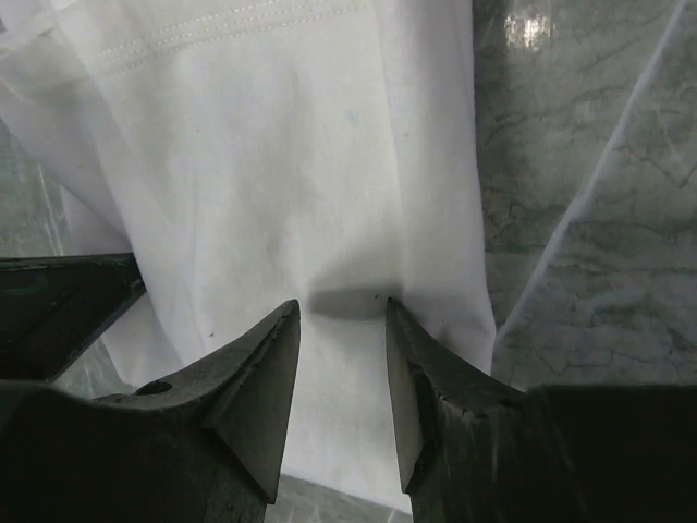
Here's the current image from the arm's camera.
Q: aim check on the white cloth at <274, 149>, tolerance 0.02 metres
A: No.
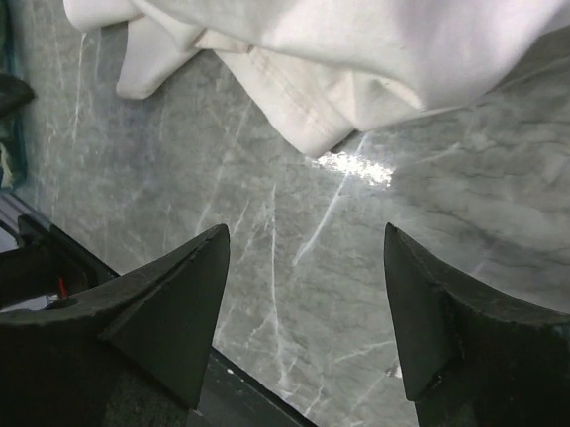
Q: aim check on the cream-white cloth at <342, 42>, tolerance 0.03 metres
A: No.
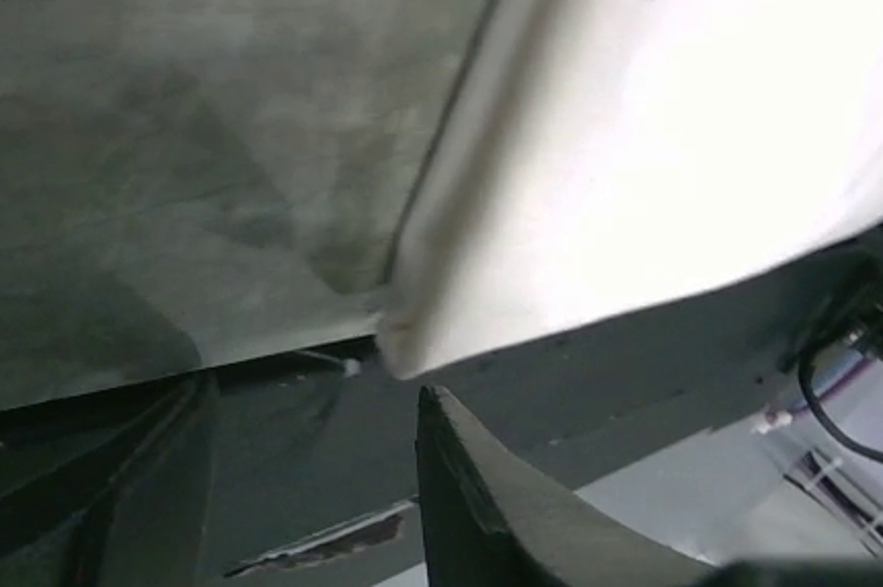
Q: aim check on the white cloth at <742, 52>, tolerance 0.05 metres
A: No.
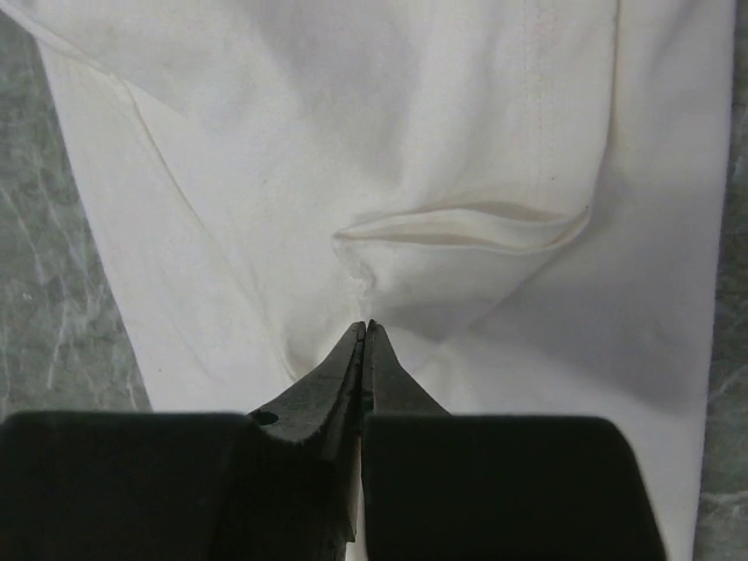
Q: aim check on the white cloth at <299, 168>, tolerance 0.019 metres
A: No.
